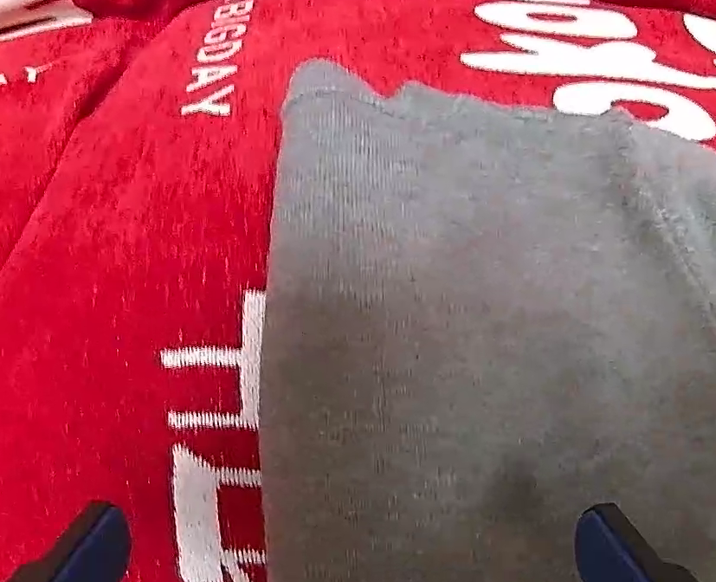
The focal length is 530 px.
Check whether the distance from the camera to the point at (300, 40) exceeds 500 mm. no
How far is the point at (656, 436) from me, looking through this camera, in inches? 5.3 in
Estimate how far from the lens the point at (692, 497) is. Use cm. 12.4 cm
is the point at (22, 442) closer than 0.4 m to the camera yes
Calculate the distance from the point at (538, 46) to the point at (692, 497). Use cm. 30.1 cm
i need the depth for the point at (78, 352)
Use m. 0.200 m
